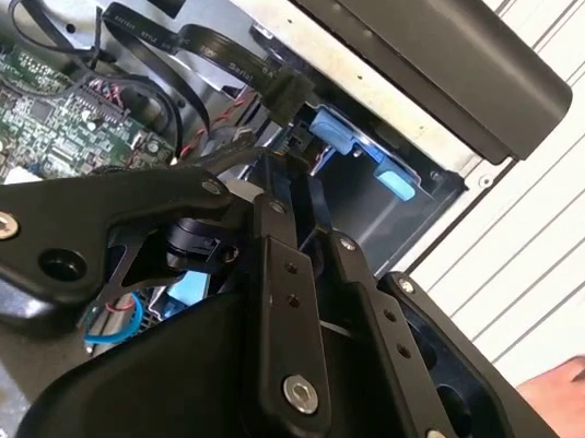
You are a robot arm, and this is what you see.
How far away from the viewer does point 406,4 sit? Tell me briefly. Depth: 13.0 cm.
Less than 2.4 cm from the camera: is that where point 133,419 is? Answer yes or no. no
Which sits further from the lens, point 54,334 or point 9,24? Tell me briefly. The farther one is point 9,24.
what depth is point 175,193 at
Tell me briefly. 10.1 cm, roughly.
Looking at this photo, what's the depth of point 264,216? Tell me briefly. Estimated at 11.3 cm.
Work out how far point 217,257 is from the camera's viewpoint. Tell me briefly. About 11.4 cm.
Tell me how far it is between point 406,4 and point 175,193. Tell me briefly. Looks like 9.1 cm.
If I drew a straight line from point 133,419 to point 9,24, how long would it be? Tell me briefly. Looks like 29.5 cm.
